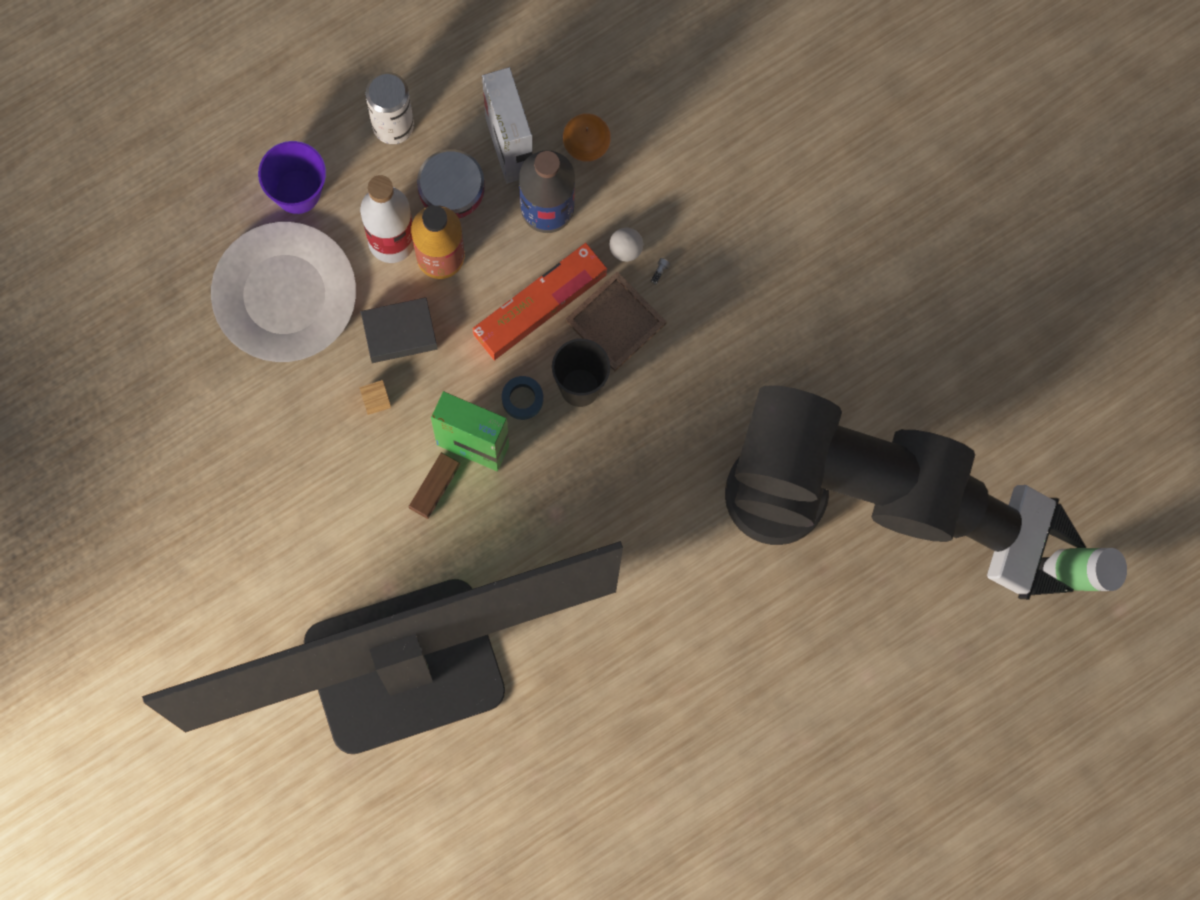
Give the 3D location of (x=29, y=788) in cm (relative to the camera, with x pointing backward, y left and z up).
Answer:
(-329.7, 69.6, -41.3)

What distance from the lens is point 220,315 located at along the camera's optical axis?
3401 millimetres

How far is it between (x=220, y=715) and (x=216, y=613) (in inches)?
7.46

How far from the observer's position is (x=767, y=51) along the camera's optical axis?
11.480 ft

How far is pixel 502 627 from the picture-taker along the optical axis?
325.0 cm

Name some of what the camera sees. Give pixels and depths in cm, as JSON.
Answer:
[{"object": "box", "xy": [470, 431], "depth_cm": 322.2}, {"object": "ball", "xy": [626, 244], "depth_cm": 340.1}]

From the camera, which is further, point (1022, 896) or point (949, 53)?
point (949, 53)

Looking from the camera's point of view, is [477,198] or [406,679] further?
[477,198]

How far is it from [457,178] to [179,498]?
0.533 meters

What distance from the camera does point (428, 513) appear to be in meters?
3.354

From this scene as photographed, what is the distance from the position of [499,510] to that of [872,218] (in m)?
0.608

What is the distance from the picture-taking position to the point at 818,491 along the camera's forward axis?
306.3 centimetres

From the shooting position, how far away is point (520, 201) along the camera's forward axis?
11.176 feet

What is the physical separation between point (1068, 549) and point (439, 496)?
0.775 metres

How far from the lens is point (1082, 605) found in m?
3.363

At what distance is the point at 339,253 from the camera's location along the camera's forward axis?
3419mm

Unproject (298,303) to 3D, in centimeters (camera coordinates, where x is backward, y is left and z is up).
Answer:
(-341.8, 38.1, 18.5)
